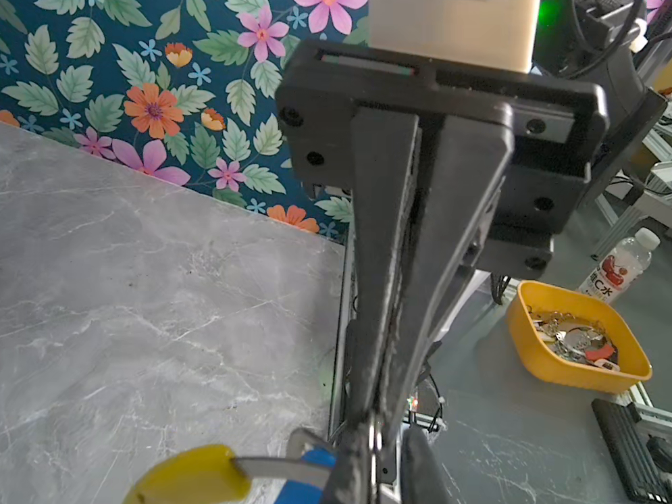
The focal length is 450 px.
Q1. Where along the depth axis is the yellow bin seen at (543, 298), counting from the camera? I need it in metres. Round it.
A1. 0.82 m

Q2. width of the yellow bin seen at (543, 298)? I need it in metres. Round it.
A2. 0.26 m

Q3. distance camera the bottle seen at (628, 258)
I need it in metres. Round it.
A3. 0.88 m

